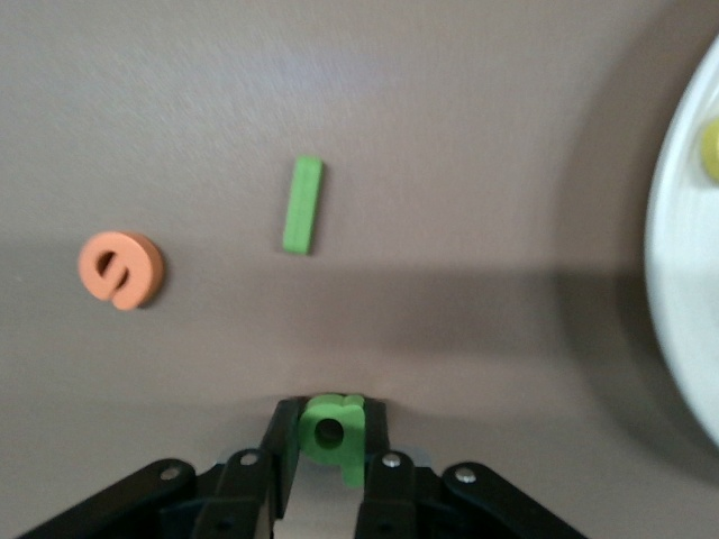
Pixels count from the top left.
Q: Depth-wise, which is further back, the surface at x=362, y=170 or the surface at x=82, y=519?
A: surface at x=362, y=170
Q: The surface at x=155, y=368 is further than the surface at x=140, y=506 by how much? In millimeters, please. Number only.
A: 65
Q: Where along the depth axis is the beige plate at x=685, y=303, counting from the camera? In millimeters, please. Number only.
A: 138
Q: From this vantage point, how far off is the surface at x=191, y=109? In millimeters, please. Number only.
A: 146
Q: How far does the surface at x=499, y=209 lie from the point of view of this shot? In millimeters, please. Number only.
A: 147
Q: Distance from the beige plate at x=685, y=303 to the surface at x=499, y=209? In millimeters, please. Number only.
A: 66
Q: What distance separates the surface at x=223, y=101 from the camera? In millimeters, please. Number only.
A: 146
